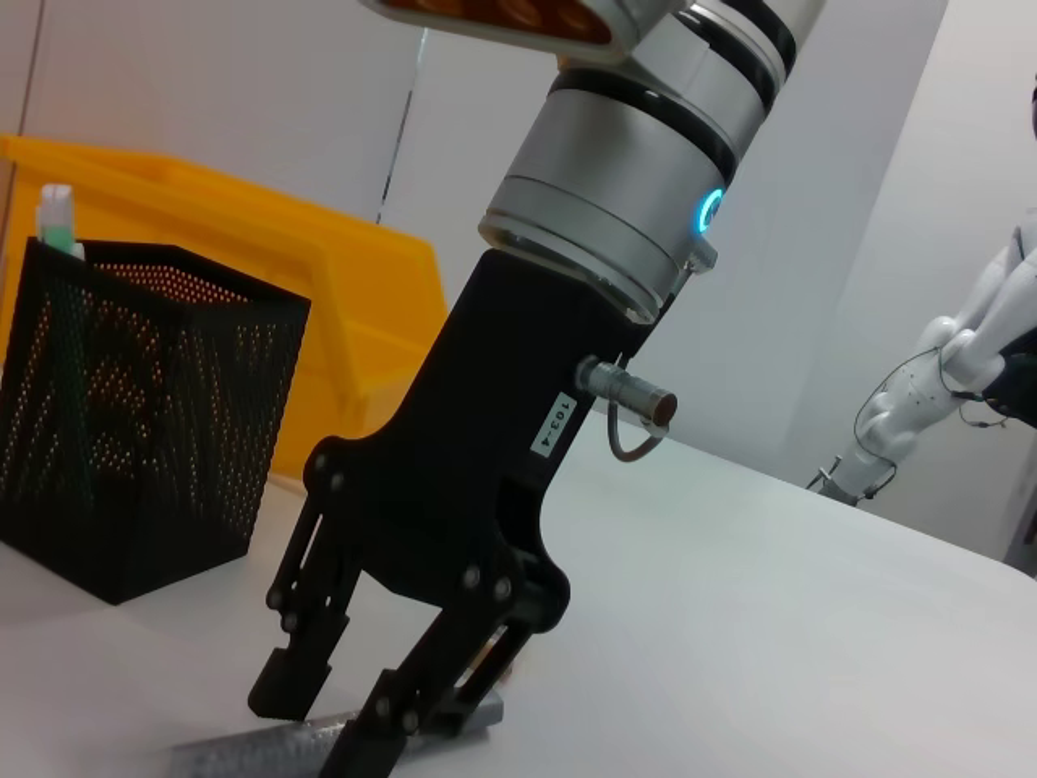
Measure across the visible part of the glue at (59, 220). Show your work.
Actual span ≈ 2.2 cm
Edges: (59, 185), (59, 250)
Apparent span = 250 − 185 = 65 px
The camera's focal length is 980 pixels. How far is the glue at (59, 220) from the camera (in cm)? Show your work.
Depth = focal length × actual span ÷ apparent span = 980 × 2.2 ÷ 65 = 33.2 cm
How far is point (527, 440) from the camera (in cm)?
25.2
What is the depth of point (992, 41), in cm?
229.3
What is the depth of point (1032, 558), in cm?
190.3
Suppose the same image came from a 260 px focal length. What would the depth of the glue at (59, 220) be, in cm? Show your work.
Depth = focal length × actual span ÷ apparent span = 260 × 2.2 ÷ 65 = 8.8 cm
